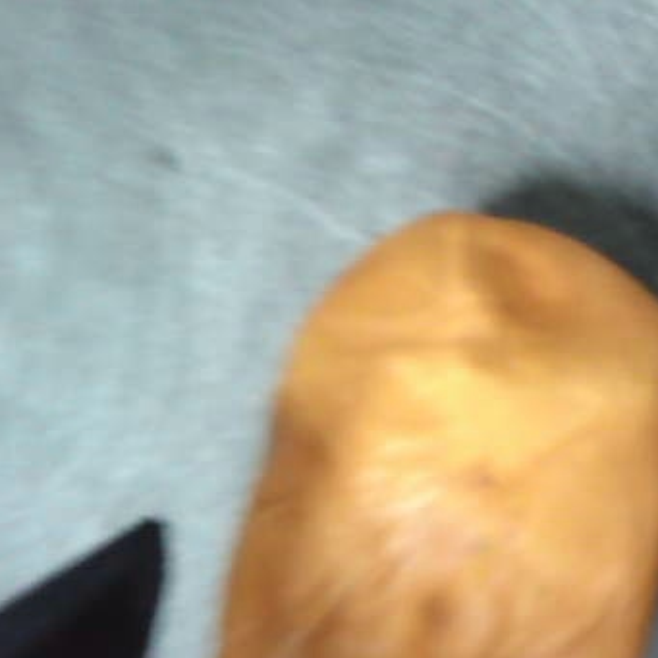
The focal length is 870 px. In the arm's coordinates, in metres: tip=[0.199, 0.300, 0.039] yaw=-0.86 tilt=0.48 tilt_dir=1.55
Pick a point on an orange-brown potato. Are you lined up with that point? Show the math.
Orange-brown potato: at (466, 512)
Spot straight below the gripper: (439, 543)
Offset right in the image ≈ 0.015 m
Offset up in the image ≈ 0.014 m
Image right, in the arm's axes = (cos(yaw), sin(yaw)) = (cos(-0.86), sin(-0.86)) = (0.652, -0.758)
Image up, in the arm's axes = (-sin(yaw), cos(yaw)) = (0.758, 0.652)
Move = offset right × image right + offset up × image up = 0.015 × (0.652, -0.758) + 0.014 × (0.758, 0.652) = (0.020, -0.002) m
New position = tip + move = (0.199, 0.300) + (0.020, -0.002) = (0.219, 0.298) m
Distance to move = √(0.020² + (-0.002)²) = 0.02010 m
Lined up (within 0.02 m)? 0.02010 ≥ 0.02, so no
